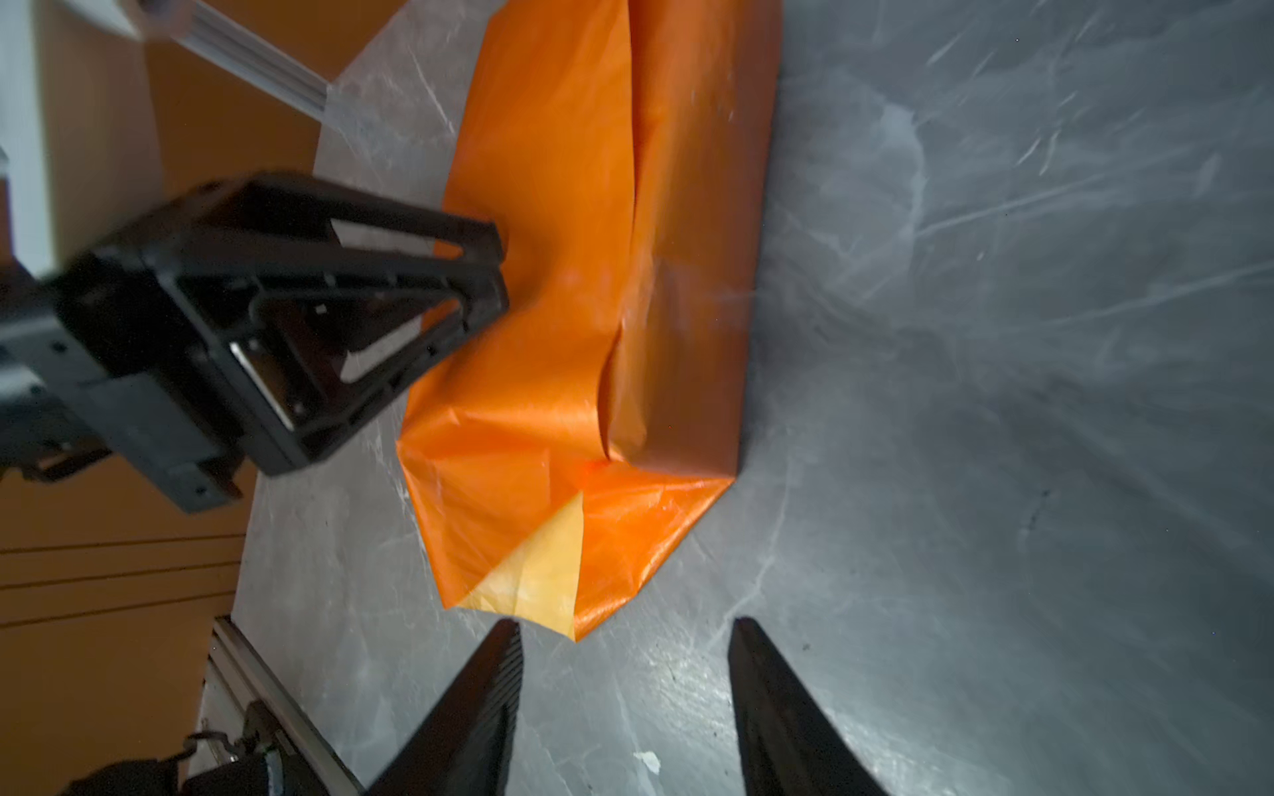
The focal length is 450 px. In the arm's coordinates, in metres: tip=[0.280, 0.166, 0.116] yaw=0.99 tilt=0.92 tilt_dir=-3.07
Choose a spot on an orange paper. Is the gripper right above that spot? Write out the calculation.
Orange paper: at (568, 446)
Going straight down, the gripper lands at: (786, 579)
Error right in the picture ≈ -0.042 m
Error up in the picture ≈ 0.043 m
Picture right, in the arm's axes = (cos(yaw), sin(yaw)) = (cos(0.99), sin(0.99)) = (0.549, 0.836)
Picture up, in the arm's axes = (-sin(yaw), cos(yaw)) = (-0.836, 0.549)
Move = error right × picture right + error up × picture up = -0.042 × (0.549, 0.836) + 0.043 × (-0.836, 0.549) = (-0.059, -0.012) m
Goal = tip + move = (0.280, 0.166) + (-0.059, -0.012) = (0.221, 0.154) m
Length of the move = √((-0.059)² + (-0.012)²) = 0.060 m
Lined up (within 0.02 m)? 0.060 ≥ 0.02, so no
